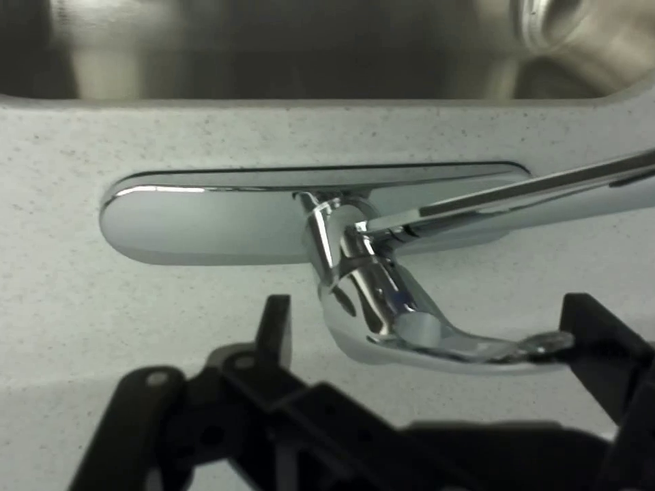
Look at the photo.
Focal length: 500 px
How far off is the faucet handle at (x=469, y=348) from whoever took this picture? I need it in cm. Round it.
19
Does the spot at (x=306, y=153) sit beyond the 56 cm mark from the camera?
Nope
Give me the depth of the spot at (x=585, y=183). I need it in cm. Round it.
17
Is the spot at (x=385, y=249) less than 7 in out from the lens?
Nope
